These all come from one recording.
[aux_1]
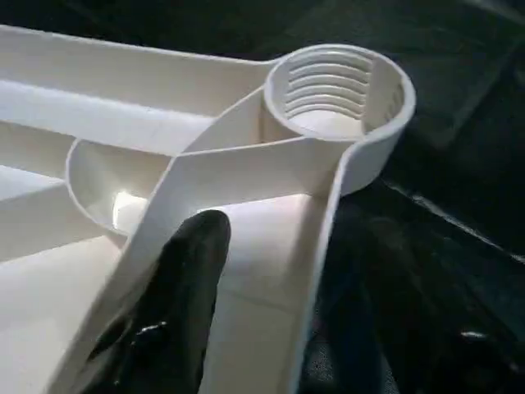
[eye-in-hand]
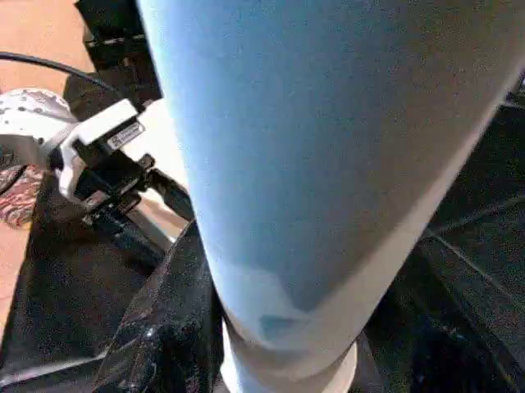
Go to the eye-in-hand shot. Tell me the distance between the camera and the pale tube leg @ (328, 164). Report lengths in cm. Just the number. 4
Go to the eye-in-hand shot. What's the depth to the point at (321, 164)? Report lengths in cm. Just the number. 4
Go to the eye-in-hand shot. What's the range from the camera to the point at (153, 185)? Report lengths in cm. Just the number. 32
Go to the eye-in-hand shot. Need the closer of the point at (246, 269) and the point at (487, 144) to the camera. point at (246, 269)
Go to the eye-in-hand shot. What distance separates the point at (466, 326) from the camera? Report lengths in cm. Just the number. 6
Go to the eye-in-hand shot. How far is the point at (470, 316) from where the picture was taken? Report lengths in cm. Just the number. 7
